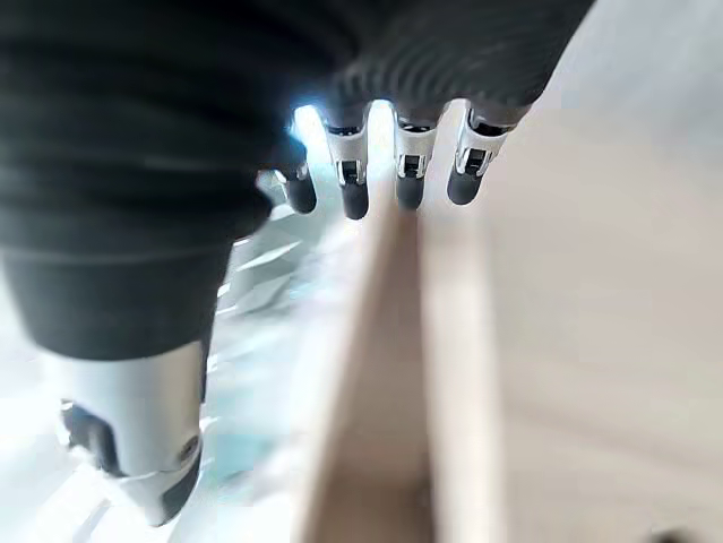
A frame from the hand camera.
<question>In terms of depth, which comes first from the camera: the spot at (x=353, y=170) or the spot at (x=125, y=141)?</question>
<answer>spot at (x=125, y=141)</answer>
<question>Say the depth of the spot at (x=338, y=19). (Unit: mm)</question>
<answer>53</answer>
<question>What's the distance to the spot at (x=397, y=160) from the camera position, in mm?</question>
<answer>166</answer>
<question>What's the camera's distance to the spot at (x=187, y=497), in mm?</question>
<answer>84</answer>
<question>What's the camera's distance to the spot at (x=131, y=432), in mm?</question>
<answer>61</answer>
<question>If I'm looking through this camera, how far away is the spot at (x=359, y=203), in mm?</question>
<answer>195</answer>
